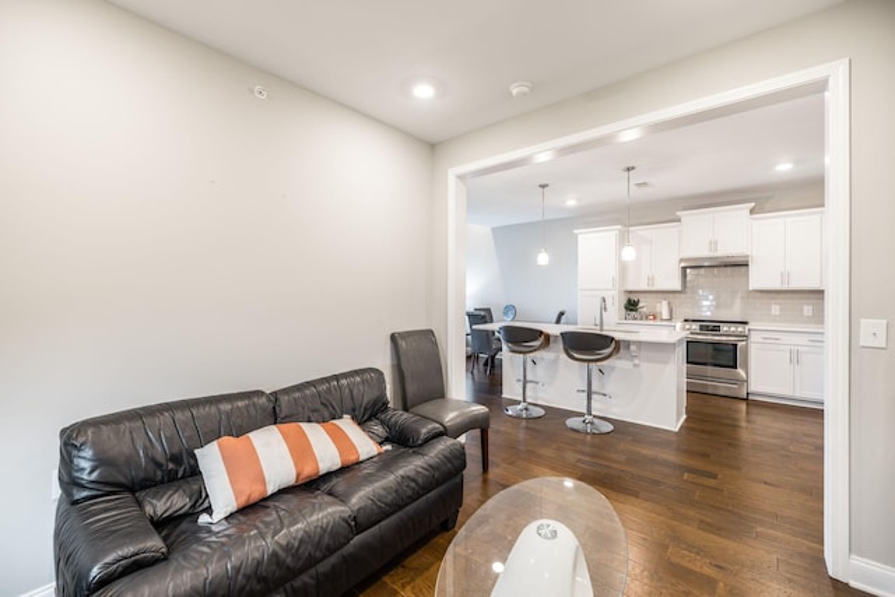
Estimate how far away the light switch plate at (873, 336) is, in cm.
178.4
